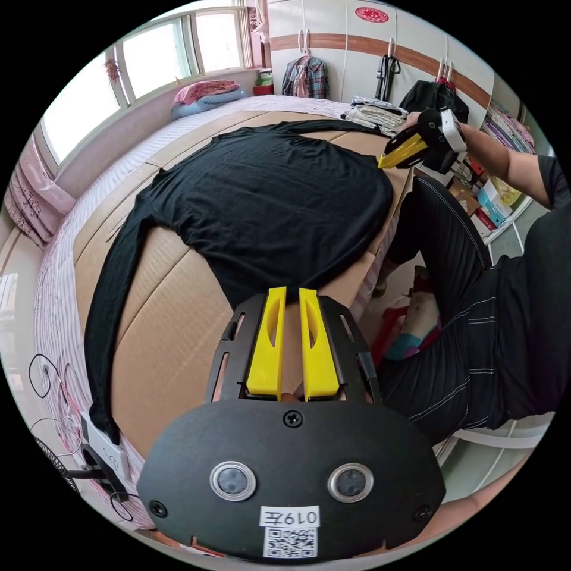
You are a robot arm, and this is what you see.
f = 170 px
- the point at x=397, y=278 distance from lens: 46.0 inches
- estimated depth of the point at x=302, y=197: 14.7 inches
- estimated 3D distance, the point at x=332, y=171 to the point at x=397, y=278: 42.9 inches
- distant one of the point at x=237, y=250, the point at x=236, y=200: the point at x=236, y=200
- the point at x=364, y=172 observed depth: 16.5 inches
